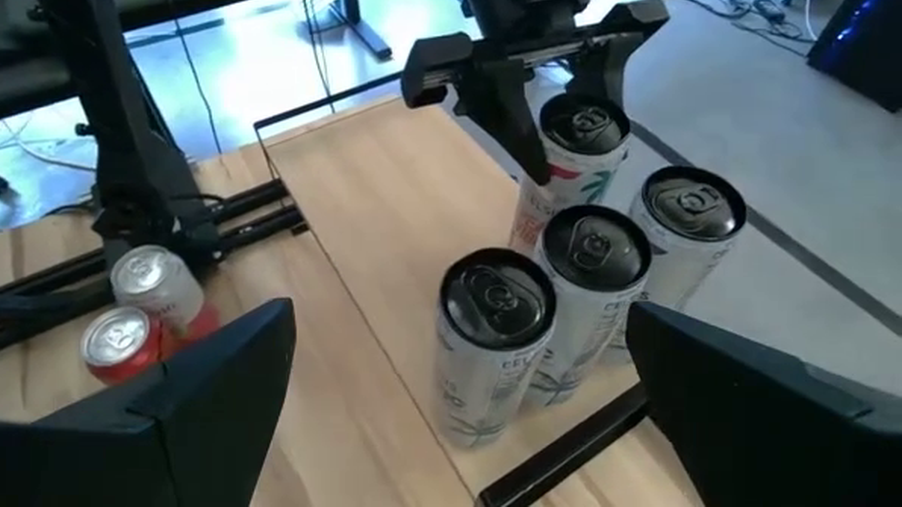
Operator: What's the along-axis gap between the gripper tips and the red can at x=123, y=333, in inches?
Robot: 10.2 inches.
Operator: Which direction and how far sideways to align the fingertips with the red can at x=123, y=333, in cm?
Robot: Left 26.8 centimetres.
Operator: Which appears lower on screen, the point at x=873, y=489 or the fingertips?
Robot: The point at x=873, y=489.
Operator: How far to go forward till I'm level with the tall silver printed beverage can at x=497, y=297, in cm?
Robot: 10.7 centimetres.
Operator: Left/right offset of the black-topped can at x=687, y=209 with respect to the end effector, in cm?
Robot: Right 12.8 centimetres.
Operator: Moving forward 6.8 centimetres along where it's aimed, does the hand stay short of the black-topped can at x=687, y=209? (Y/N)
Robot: Y.
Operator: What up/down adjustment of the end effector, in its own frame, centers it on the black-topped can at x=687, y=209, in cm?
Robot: Down 2.3 centimetres.
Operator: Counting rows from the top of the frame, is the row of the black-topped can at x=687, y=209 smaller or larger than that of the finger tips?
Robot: Smaller.
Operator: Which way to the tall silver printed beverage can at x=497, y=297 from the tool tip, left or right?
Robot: Right.
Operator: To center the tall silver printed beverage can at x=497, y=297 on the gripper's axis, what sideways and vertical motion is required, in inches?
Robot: Right 0.9 inches, down 2.0 inches.
